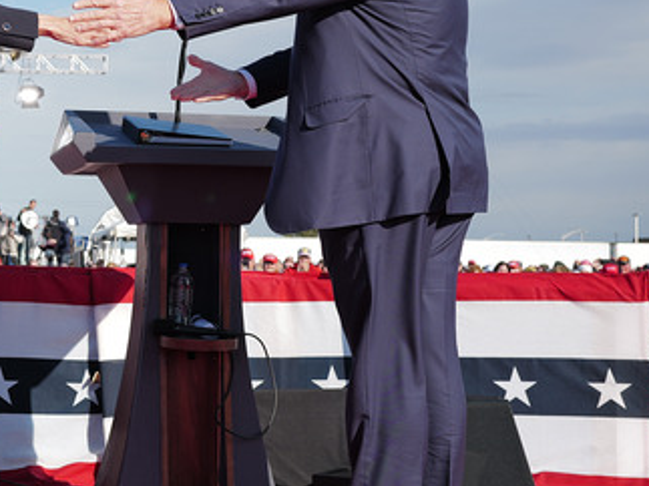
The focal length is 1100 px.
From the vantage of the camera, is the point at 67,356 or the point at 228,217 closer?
the point at 228,217

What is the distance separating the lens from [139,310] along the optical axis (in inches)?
134

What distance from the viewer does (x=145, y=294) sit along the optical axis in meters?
3.39

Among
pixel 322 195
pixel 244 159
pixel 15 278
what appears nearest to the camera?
pixel 322 195

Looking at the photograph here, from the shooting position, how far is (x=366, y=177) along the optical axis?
8.81ft

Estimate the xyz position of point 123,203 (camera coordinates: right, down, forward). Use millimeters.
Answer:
(-620, -122, 3373)

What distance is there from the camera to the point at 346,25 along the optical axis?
2716mm

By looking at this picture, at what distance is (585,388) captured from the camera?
502 cm

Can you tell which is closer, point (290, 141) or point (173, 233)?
point (290, 141)

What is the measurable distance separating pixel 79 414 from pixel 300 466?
102 centimetres

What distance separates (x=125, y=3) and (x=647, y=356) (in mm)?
3241

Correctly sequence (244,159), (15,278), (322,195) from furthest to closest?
1. (15,278)
2. (244,159)
3. (322,195)

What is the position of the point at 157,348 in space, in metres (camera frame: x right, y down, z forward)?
(-0.51, 0.32, 3.34)

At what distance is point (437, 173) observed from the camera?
8.94 ft

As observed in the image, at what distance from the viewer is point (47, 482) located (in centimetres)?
443

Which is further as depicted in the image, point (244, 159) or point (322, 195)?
point (244, 159)

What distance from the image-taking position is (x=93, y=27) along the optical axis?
2.54 m

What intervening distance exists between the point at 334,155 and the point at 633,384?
2.76 m

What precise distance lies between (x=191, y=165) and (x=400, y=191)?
2.84 ft

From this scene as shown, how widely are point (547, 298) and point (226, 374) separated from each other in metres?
2.14

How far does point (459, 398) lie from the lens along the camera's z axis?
2883mm

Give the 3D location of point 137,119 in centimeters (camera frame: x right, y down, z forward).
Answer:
(-58, -39, 340)

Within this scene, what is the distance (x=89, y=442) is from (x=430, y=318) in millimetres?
2348
